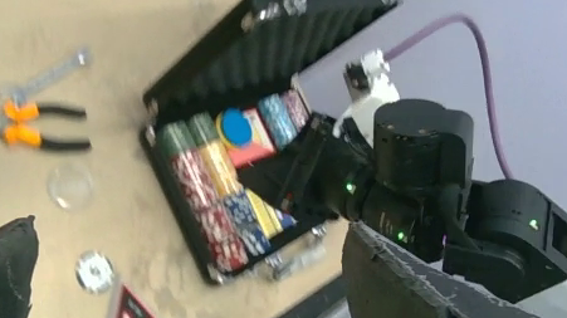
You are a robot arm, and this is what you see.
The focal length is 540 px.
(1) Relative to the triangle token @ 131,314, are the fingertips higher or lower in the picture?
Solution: Higher.
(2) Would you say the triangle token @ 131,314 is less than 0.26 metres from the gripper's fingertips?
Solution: Nope.
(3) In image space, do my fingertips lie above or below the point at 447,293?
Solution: Above.
